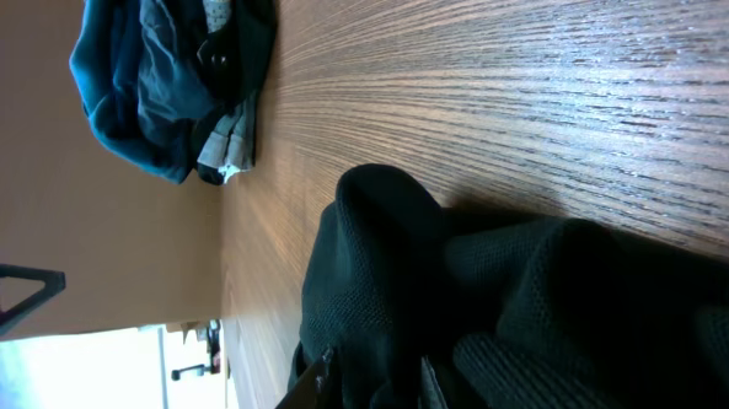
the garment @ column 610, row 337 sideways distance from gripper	right: 0.04 metres
